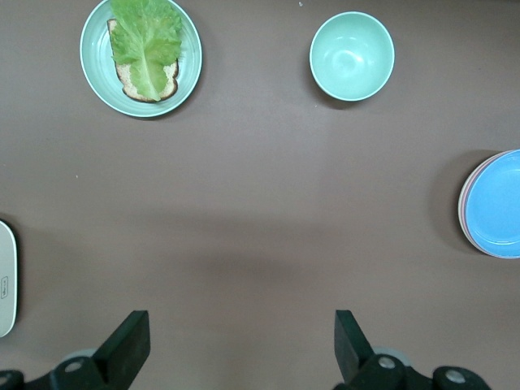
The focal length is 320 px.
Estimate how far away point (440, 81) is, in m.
0.547
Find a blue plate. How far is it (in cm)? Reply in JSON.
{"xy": [496, 204], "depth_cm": 56.3}
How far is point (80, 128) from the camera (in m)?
0.550
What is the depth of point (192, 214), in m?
0.571
